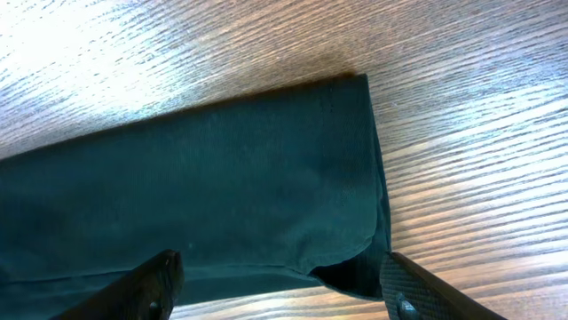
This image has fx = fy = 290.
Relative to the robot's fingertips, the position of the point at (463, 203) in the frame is higher.
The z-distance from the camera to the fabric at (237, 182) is 170 millimeters.
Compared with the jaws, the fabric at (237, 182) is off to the left.
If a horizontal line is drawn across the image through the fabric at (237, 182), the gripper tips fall below it.
